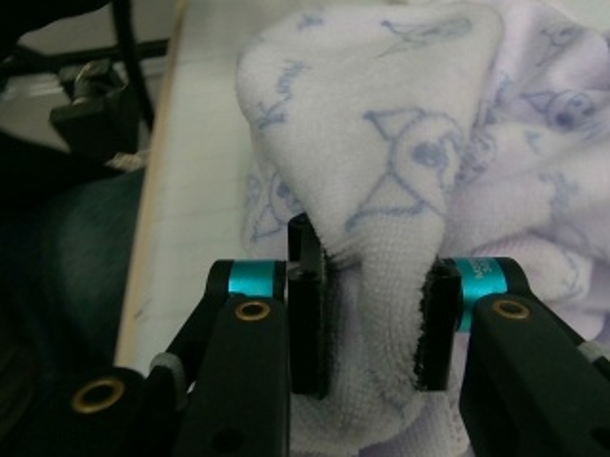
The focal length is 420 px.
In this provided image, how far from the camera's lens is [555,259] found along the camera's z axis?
114mm

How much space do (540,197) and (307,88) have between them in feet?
0.23

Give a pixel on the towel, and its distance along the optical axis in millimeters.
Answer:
[366, 286], 88 millimeters

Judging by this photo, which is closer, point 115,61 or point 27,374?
point 27,374

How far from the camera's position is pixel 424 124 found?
0.302ft

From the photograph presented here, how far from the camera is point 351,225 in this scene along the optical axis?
0.09m

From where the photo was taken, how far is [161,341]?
0.19m

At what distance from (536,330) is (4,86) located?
153.7 centimetres

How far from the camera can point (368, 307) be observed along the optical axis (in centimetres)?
8.7

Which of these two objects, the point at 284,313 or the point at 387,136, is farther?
the point at 387,136

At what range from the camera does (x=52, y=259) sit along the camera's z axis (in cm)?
33.8

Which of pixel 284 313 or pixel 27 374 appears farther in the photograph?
pixel 27 374

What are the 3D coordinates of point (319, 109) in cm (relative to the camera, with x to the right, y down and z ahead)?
(0.4, -3.1, 10.9)

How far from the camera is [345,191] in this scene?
93mm

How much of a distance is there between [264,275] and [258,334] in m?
0.02

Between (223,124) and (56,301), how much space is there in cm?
20.2

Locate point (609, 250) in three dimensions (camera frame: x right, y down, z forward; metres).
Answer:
(0.082, 0.006, 0.110)

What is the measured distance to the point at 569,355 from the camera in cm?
5.8
